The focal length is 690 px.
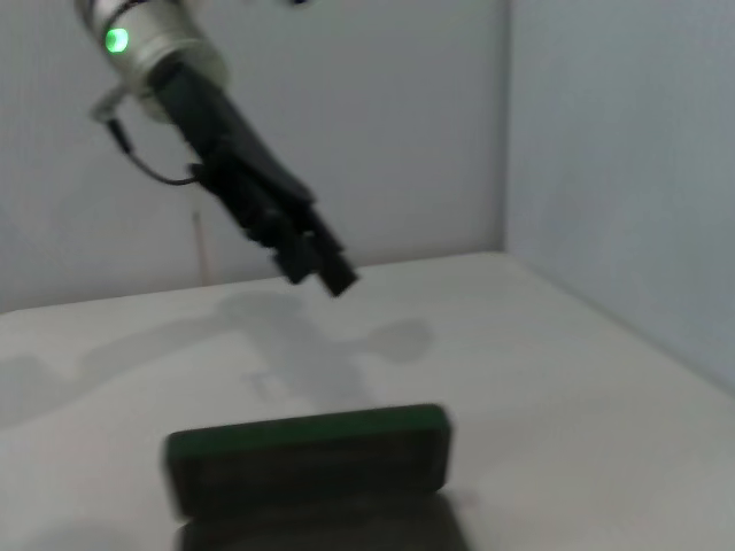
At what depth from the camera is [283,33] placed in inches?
29.46

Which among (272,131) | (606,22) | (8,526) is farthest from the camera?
(272,131)

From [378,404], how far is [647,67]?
0.374 m

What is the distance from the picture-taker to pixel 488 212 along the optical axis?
0.905 meters

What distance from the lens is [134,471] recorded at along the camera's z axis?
49.5 centimetres

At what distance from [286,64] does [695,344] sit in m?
0.498

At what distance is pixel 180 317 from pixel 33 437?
0.739 ft

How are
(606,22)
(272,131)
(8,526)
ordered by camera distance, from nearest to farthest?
(8,526) → (606,22) → (272,131)

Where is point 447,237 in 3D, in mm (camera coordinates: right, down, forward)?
(93, -52, 897)

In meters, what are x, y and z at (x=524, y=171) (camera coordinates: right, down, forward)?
(0.177, -0.126, 0.829)

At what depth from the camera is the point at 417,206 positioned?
2.849 ft

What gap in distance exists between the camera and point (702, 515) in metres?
0.450

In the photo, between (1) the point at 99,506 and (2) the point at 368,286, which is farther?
(2) the point at 368,286

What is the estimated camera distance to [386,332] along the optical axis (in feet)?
2.295

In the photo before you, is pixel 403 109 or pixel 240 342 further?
pixel 403 109

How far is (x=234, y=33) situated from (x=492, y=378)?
1.451ft

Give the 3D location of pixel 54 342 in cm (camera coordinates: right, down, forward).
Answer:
(-31.1, 6.4, 68.1)

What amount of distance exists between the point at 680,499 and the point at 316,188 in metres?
0.512

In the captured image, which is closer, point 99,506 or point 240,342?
point 99,506

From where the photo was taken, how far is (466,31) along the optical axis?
815 mm

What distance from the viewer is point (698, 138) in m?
0.570

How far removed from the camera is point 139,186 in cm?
76.5

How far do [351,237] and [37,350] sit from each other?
1.205 ft
